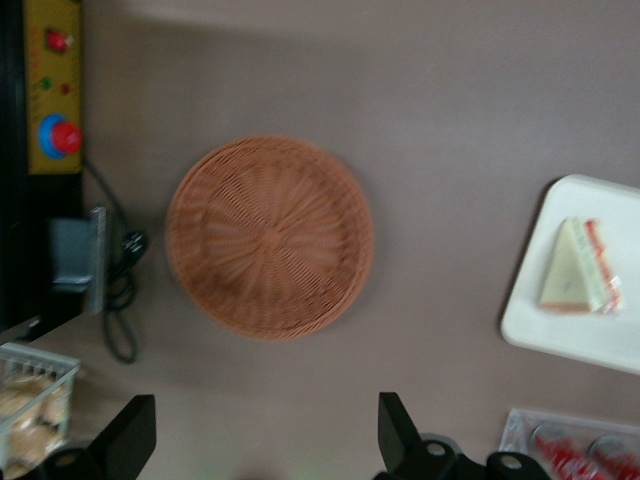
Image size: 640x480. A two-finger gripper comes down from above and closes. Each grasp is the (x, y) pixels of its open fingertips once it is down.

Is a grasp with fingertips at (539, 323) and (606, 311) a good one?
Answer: No

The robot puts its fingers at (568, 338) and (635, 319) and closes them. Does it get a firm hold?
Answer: No

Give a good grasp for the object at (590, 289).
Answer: [[592, 315], [613, 263]]

